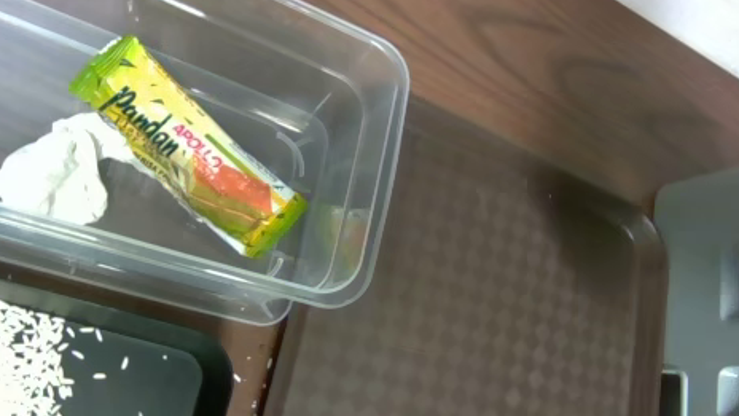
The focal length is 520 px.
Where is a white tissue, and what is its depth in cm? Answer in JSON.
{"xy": [48, 185], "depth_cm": 24.7}
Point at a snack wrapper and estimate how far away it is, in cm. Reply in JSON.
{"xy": [222, 185], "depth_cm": 29.7}
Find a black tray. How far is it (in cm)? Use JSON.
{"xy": [172, 386], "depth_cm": 28.7}
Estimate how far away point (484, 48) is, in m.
0.410
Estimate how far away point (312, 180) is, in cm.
32.7
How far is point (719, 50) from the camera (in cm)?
50.7
